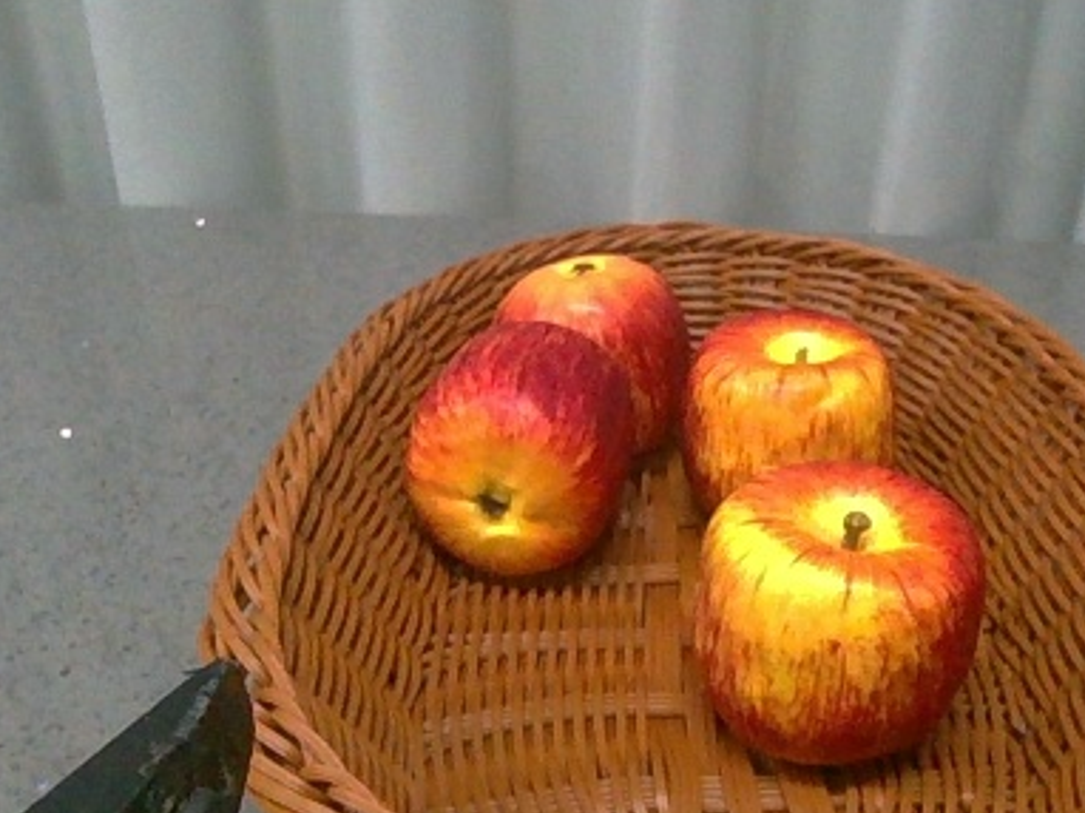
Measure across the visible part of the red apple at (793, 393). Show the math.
True size ≈ 6.4 cm
Endpoints: (682, 425), (887, 367)
Size in pixels = sqrt((887 - 682)^2 + (425 - 367)^2) = 213 px
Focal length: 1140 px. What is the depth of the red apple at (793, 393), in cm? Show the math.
Distance = focal length * true size / size in pixels = 1140 * 6.4 / 213 = 34.3 cm
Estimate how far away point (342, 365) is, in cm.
35.0
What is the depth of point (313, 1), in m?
0.643
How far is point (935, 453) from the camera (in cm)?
39.6
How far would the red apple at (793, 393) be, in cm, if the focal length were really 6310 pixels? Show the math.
Distance = focal length * true size / size in pixels = 6310 * 6.4 / 213 = 189.6 cm
